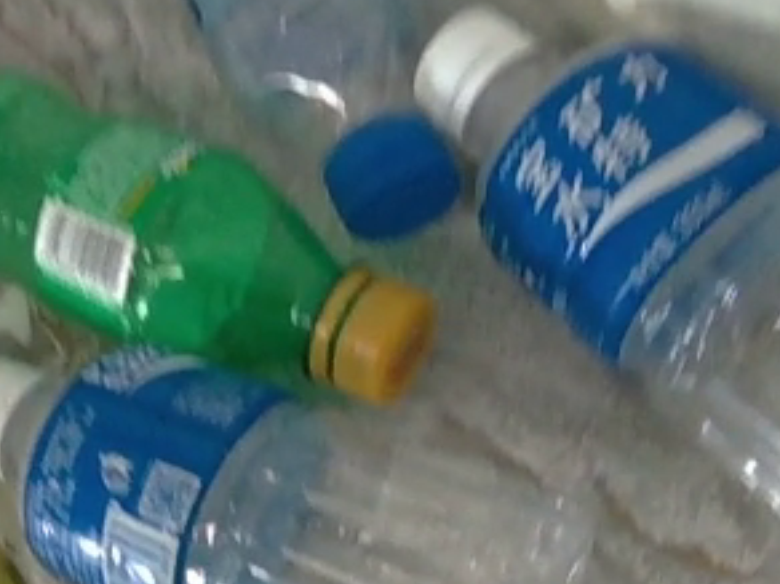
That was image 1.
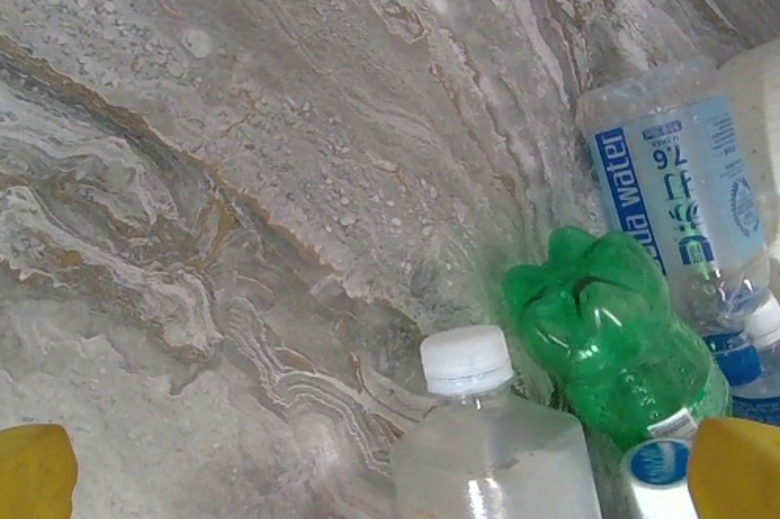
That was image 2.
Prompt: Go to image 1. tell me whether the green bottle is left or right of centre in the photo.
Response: Left

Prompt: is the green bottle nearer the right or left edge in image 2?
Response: Right

